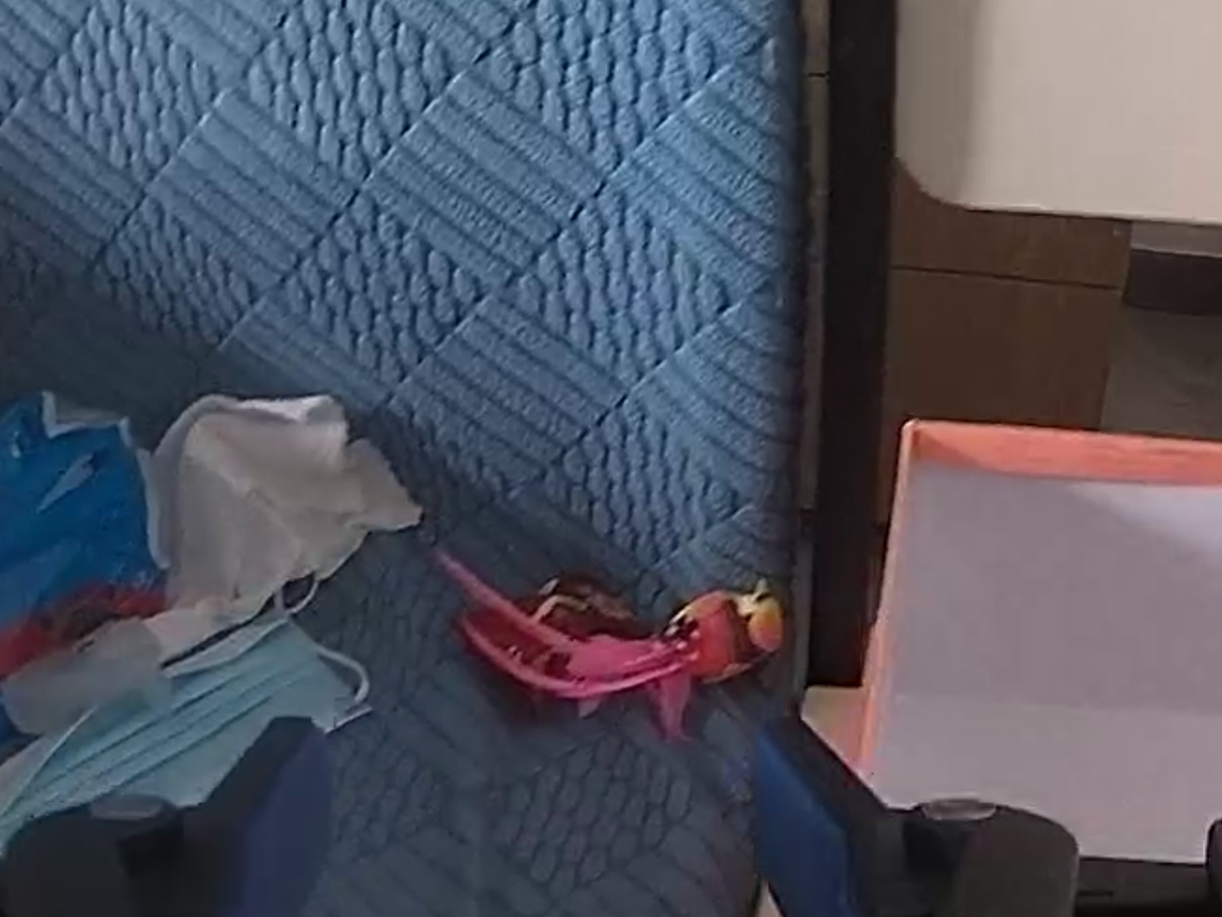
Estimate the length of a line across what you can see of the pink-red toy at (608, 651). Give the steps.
Actual span ≈ 10.8 cm
Edge pixels: (462, 637), (762, 666)
Span in pixels = √((762 - 462)² + (666 - 637)²) = 301 px
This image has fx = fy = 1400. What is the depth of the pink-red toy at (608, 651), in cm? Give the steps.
Depth = focal length × actual span / span in pixels = 1400 × 10.8 / 301 = 50.2 cm
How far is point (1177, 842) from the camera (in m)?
0.410
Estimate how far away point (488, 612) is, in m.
0.507
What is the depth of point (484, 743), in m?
0.479
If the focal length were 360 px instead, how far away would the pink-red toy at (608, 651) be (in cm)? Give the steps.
Depth = focal length × actual span / span in pixels = 360 × 10.8 / 301 = 12.9 cm
